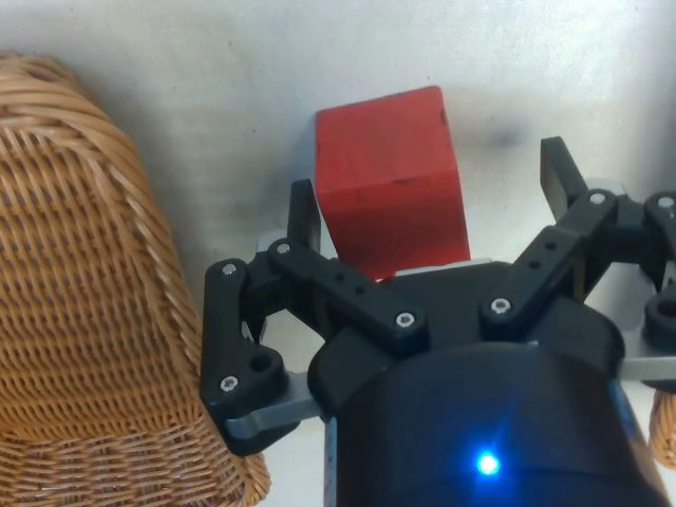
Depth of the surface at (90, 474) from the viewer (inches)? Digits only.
15.6
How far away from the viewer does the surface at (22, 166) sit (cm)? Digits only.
25.6
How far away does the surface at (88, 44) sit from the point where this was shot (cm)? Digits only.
23.0
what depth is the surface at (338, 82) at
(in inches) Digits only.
9.6
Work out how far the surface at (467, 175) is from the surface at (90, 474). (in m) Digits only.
0.292
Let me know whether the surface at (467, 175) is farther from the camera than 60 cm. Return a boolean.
False
